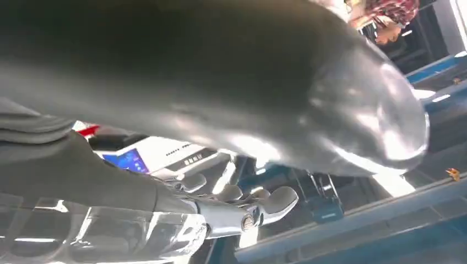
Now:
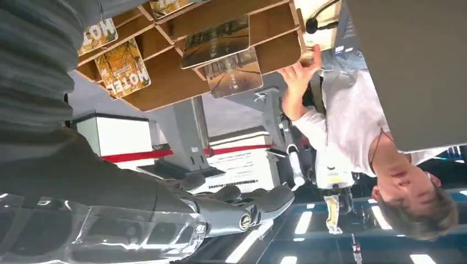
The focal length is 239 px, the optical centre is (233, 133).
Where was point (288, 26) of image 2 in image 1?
out of view
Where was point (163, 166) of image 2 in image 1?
[99, 141]
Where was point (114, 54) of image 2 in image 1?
out of view
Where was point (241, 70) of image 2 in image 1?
out of view
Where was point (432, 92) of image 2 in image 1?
out of view
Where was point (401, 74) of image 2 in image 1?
out of view
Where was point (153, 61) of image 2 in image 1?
out of view
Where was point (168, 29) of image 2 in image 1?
out of view
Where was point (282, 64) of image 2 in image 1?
out of view
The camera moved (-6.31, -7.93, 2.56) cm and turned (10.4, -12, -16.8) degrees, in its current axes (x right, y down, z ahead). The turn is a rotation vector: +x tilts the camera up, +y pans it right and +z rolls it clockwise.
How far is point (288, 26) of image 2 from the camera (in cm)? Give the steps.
In image 1: out of view, so can't triangulate
Depth ≈ 18.8 cm
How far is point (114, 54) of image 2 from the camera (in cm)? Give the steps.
In image 1: out of view, so can't triangulate
Depth ≈ 21.9 cm
